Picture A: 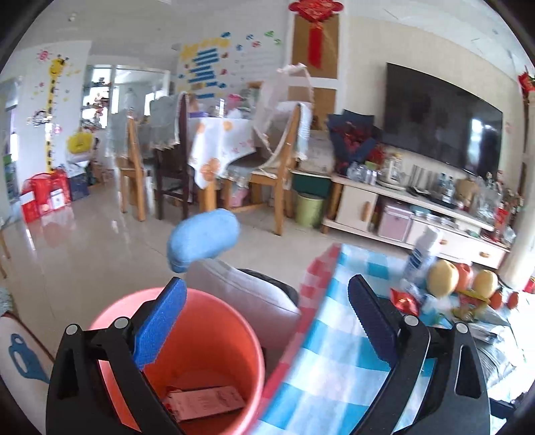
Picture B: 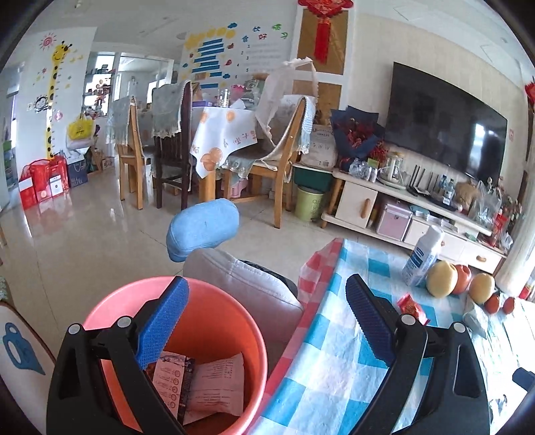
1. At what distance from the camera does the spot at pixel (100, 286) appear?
About 0.73 m
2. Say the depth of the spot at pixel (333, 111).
About 1.33 m
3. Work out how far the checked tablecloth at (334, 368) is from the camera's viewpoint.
About 0.20 m
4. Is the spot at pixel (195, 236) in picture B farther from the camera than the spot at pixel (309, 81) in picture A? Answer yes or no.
No
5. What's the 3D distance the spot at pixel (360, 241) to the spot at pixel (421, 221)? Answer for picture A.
About 0.51 m
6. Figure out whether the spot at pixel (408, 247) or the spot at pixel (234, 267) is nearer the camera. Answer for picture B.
The spot at pixel (234, 267)
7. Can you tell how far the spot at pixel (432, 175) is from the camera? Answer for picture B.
About 1.27 m
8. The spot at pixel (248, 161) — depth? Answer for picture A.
About 1.40 m
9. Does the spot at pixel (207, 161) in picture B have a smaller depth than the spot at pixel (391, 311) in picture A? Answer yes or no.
No
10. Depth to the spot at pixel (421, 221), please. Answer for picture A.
About 1.16 m
